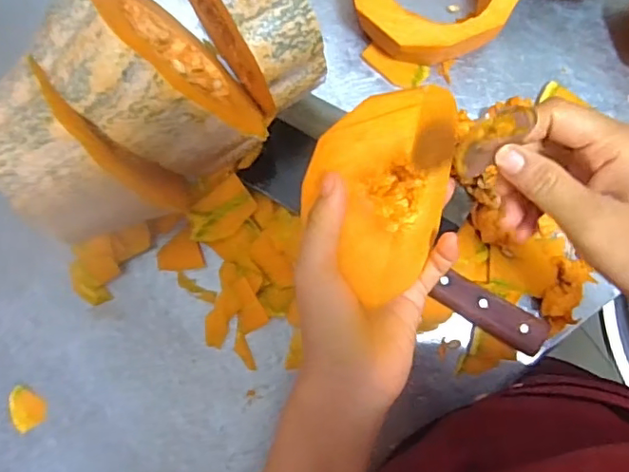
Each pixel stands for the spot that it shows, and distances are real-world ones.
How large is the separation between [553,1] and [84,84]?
17.08 inches

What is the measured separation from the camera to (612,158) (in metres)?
0.237

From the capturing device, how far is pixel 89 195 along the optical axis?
1.271ft

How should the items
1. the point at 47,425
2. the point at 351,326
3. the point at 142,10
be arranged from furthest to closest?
the point at 47,425, the point at 142,10, the point at 351,326

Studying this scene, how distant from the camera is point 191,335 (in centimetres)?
49.9

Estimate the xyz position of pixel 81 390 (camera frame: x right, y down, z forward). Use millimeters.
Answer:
(-196, 131, 503)

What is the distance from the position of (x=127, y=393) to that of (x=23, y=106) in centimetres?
25.7

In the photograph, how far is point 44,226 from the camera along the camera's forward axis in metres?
0.404

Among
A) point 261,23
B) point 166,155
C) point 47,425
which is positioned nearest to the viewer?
point 261,23

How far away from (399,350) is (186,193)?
0.270 meters

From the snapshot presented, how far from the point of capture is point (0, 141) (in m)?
0.380

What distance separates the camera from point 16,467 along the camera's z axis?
0.500 meters

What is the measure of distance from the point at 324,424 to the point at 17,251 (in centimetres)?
34.3

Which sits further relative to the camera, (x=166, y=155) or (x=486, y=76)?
(x=486, y=76)

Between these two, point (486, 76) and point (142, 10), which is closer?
point (142, 10)

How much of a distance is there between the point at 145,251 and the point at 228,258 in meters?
0.073

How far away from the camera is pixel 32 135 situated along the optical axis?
0.373 meters

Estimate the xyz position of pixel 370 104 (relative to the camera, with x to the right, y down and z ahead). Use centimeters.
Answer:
(2.8, -6.5, 26.9)

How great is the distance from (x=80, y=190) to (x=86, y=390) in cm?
20.5

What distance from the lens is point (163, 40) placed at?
438mm

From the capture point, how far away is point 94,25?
34.9 centimetres

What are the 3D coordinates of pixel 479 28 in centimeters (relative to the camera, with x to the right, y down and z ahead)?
(14.2, -18.0, 45.5)

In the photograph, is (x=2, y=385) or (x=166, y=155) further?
(x=2, y=385)
